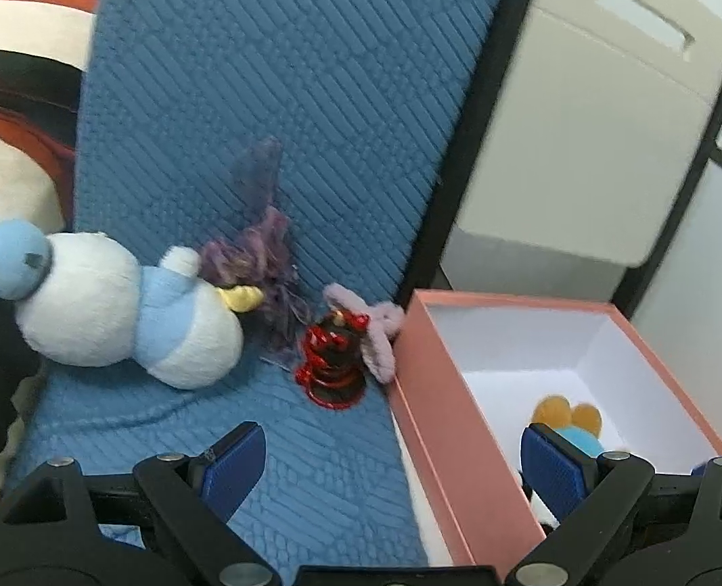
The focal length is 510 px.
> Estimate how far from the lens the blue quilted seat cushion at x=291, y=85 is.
In this image, the depth of the blue quilted seat cushion at x=291, y=85 is roughly 17.9 inches.
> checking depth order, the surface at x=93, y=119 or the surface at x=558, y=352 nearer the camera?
When the surface at x=93, y=119 and the surface at x=558, y=352 are compared by distance to the camera, the closer is the surface at x=93, y=119.
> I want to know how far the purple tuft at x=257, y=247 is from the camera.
The distance from the camera to the purple tuft at x=257, y=247 is 19.2 inches.
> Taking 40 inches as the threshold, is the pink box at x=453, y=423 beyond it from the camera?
No
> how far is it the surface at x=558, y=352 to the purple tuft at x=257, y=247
The direct distance between the surface at x=558, y=352 and the purple tuft at x=257, y=247 works out to 16.3 inches.
